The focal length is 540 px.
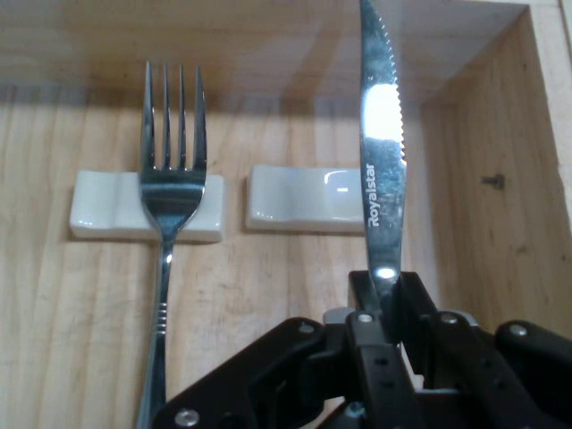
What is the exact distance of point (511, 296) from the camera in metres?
0.25

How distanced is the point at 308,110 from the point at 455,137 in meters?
0.09

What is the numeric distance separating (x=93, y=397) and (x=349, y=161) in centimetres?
17.9

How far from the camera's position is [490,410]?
0.315ft

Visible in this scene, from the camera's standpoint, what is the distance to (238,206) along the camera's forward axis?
29.2 centimetres

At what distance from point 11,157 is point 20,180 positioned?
0.01 metres

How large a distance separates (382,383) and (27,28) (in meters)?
0.25

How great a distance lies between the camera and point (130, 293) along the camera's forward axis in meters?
0.27

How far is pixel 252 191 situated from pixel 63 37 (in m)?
0.12

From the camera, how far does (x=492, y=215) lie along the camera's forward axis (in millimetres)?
271

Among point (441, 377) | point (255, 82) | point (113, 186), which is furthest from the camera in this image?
point (255, 82)

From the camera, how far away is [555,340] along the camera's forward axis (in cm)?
13.0

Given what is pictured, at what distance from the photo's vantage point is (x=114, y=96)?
309 mm

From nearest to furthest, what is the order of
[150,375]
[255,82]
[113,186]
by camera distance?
1. [150,375]
2. [113,186]
3. [255,82]

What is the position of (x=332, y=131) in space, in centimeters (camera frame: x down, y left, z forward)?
(-4.8, -2.7, 31.5)

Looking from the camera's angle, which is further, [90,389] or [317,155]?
[317,155]

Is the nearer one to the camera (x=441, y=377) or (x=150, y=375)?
(x=441, y=377)

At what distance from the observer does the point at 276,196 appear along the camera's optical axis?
0.917 ft

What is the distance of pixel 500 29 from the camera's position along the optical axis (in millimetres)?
263

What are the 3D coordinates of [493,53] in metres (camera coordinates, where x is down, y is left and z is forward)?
(-0.081, -0.105, 0.276)

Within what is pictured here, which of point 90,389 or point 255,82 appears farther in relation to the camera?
point 255,82

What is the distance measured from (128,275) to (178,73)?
0.11m

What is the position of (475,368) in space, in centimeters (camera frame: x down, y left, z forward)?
(3.1, -3.8, 11.0)
